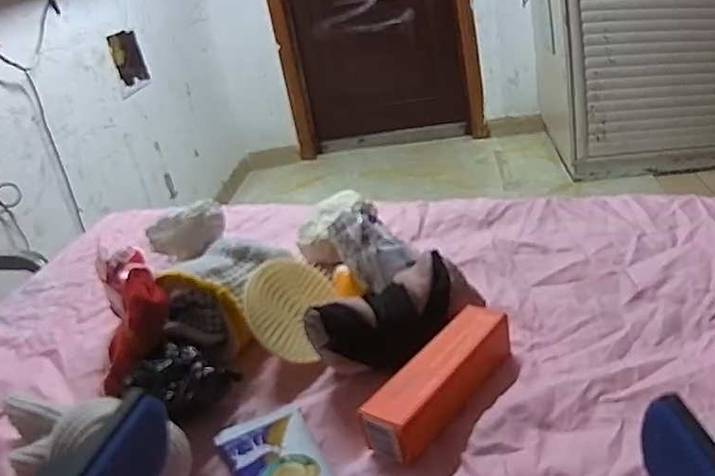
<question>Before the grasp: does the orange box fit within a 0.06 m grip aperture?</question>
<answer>yes</answer>
